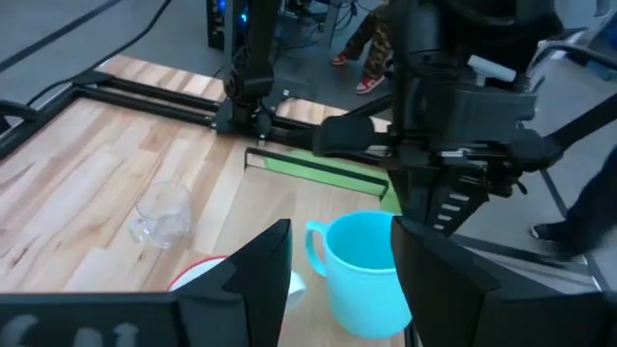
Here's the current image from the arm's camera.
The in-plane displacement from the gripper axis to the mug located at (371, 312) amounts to 1.5 in to the right and 5.5 in down.
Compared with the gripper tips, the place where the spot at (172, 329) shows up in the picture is lower.
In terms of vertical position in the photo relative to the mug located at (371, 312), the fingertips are further up.
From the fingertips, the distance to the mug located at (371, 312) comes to 7.1 in.
